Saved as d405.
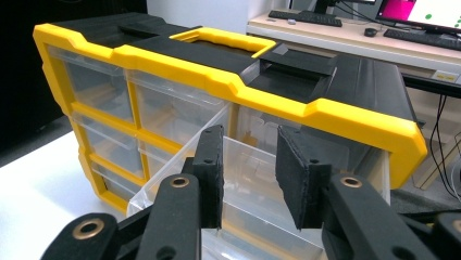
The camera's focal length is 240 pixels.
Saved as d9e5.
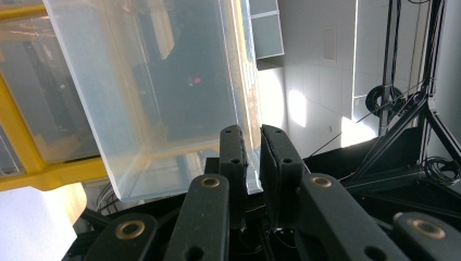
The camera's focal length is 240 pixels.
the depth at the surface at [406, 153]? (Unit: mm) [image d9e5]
Approximately 1352 mm

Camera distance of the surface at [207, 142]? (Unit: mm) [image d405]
Approximately 93 mm

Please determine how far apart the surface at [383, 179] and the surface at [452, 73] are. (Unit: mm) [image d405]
Approximately 1276 mm

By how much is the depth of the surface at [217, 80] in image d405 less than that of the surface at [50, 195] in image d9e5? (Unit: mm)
178 mm

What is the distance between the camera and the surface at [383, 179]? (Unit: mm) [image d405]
Approximately 140 mm

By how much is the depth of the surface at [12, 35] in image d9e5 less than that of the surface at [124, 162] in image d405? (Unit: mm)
173 mm

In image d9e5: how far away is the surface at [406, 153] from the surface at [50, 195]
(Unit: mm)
Approximately 1634 mm

